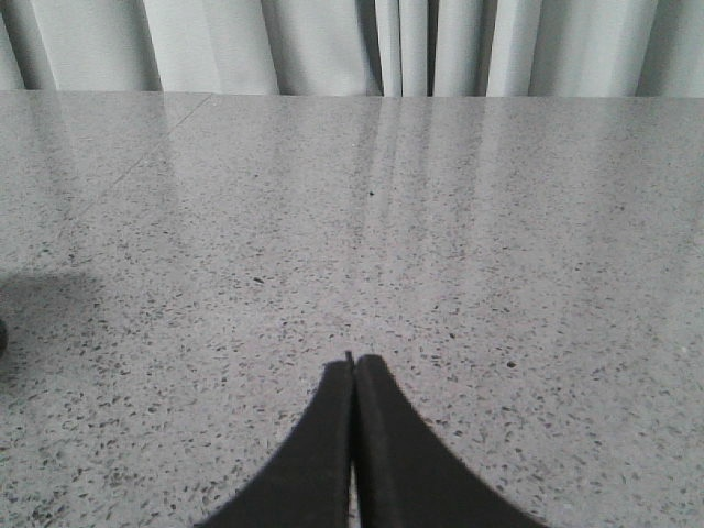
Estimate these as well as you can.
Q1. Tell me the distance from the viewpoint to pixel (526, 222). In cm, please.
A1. 32.8

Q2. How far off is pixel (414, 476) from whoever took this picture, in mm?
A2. 71

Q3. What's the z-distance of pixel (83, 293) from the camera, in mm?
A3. 264

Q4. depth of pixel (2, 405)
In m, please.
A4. 0.201

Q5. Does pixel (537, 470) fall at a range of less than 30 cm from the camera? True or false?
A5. True.

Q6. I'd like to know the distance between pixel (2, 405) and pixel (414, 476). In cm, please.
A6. 19.2

